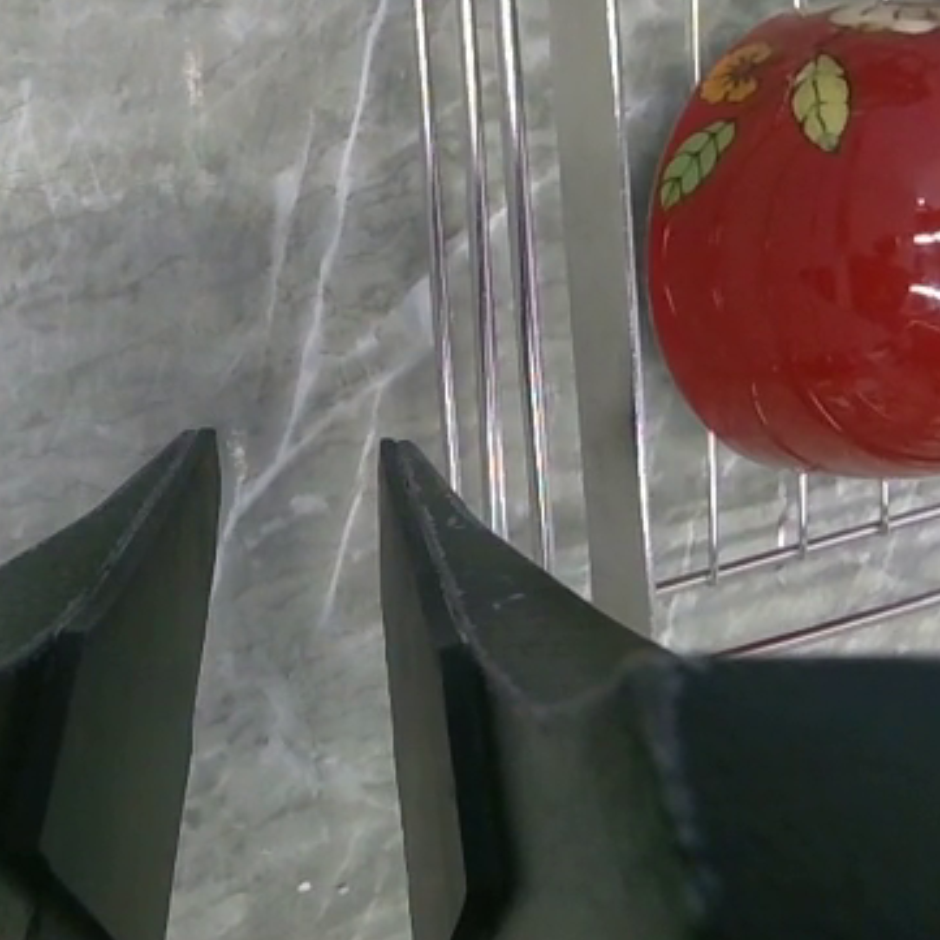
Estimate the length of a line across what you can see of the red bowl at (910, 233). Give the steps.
Real span ≈ 9.9 cm
Edge pixels: (911, 6), (911, 472)
Apparent span = 472 − 6 = 466 px
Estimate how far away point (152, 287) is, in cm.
22.3
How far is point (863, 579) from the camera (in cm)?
30.9
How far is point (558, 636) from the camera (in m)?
0.078
